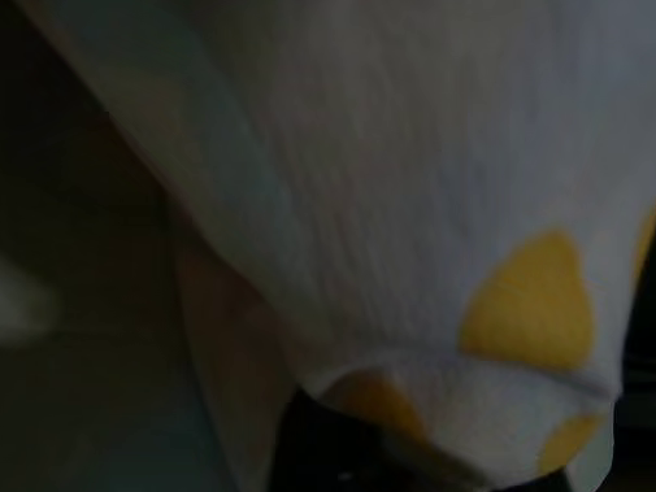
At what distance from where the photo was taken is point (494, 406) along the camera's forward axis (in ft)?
0.179

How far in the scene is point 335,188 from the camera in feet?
0.180

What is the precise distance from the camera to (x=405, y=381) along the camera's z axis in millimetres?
57

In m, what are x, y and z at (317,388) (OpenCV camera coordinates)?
(-0.001, 0.017, 0.063)

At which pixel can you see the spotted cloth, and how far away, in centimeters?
(463, 334), 5.3 centimeters

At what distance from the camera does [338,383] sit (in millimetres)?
60

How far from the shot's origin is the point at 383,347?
5.7 cm

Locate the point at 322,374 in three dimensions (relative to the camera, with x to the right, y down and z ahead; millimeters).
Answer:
(-1, 15, 61)

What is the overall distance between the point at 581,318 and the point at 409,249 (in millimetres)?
19

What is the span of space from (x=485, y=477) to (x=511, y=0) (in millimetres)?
51

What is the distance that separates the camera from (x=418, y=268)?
5.4cm

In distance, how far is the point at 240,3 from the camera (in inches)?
2.04

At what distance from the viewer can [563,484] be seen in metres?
0.061

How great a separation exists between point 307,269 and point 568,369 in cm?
3.0
